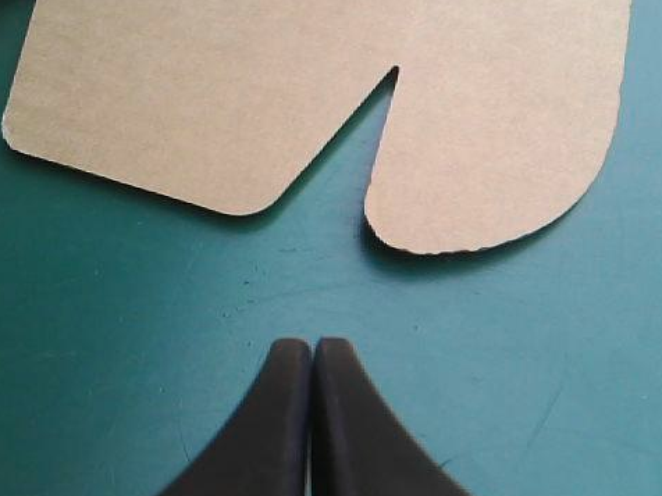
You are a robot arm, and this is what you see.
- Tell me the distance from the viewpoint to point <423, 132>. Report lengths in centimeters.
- about 30.0 centimeters
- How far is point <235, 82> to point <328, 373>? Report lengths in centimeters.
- about 22.4 centimeters
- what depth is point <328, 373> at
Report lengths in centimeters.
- about 10.5 centimeters
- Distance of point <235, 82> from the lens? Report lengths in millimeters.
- about 304 millimeters
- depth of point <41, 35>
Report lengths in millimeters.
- about 308 millimeters
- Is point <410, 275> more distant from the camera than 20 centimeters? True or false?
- true
